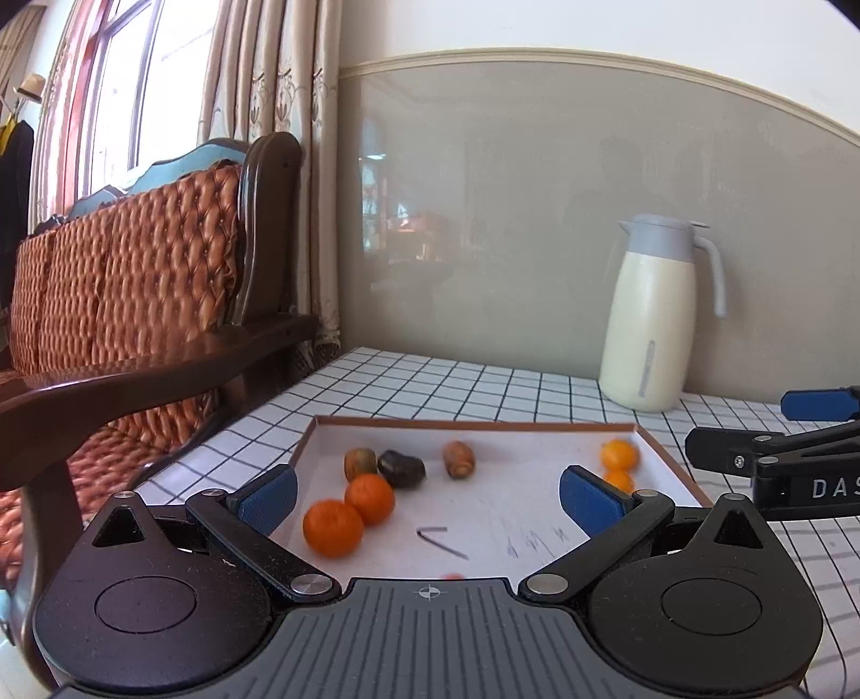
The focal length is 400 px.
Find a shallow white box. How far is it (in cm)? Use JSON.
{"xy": [473, 426], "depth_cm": 38.2}
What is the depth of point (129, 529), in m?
0.072
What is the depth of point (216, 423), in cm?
58.1
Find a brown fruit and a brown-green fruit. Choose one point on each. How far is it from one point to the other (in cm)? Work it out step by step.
Brown fruit: at (458, 458), depth ≈ 36.1 cm
Brown-green fruit: at (359, 463), depth ≈ 34.1 cm
Difference in the image plane ≈ 8.8 cm
Depth difference = 36.1 - 34.1 = 2.0 cm
Straight-line distance = sqrt(difference in the image plane^2 + depth difference^2) = sqrt(8.8^2 + 2.0^2) = 9.0 cm
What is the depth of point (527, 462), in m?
0.390
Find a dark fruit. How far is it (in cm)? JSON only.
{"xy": [402, 469], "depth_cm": 33.8}
